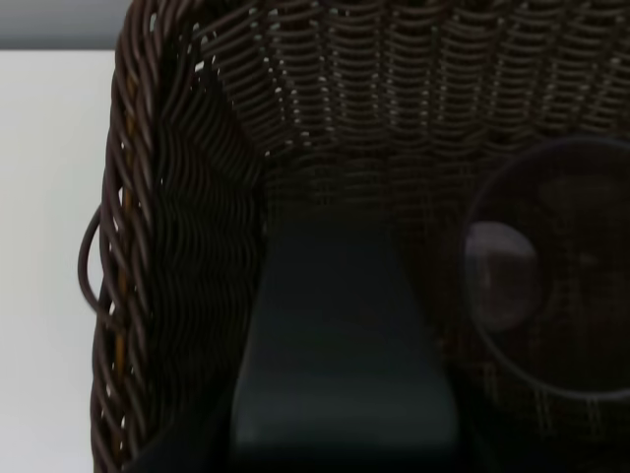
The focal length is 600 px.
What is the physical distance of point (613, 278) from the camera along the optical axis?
0.249 m

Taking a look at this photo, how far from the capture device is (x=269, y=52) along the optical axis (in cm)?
22.2

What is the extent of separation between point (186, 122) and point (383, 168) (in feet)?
0.311

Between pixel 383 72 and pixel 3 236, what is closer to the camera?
pixel 383 72

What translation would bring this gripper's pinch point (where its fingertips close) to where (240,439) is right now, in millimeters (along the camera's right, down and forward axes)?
(-15, -1, -34)

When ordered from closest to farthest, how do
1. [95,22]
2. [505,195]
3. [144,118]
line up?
[144,118]
[505,195]
[95,22]

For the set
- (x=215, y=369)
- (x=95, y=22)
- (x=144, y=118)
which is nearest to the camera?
(x=144, y=118)

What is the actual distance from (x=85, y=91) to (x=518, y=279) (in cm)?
21.9

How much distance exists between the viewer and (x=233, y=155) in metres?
0.249

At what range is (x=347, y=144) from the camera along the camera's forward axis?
0.872 ft

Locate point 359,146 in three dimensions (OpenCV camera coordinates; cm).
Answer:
(1.8, -4.2, 26.6)

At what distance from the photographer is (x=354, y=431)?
89mm

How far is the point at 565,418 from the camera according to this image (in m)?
0.252

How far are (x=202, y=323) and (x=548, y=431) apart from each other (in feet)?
0.493

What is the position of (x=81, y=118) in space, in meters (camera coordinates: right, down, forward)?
(-0.112, -0.057, 0.284)

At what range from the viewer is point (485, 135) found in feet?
0.862

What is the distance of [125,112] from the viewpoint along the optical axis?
0.186 metres

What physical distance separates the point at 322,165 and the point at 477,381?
0.379 feet

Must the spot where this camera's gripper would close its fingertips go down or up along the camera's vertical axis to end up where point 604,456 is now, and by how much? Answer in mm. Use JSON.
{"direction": "down", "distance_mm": 58}

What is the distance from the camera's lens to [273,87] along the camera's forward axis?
0.238 metres

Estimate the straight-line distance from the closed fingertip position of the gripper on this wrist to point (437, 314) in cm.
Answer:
14.4

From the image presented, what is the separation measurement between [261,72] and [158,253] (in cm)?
8.6

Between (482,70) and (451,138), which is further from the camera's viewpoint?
(451,138)

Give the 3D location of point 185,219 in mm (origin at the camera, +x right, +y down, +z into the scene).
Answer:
(-46, -7, 205)

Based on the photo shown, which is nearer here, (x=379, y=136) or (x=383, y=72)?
(x=383, y=72)

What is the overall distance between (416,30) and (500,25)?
2.9cm

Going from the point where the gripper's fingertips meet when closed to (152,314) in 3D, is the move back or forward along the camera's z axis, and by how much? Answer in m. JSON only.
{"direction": "forward", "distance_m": 0.056}
